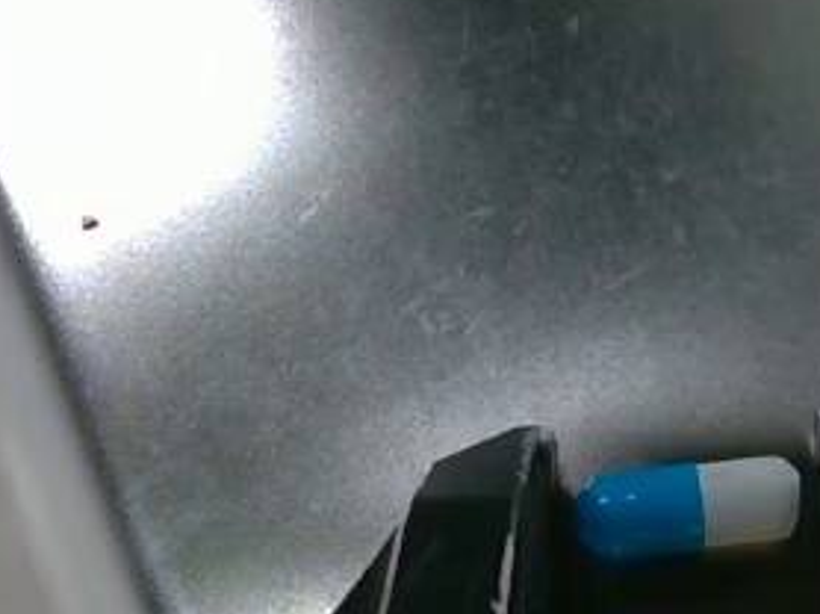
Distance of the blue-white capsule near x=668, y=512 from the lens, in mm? 102mm
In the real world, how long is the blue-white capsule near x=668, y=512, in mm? 20mm
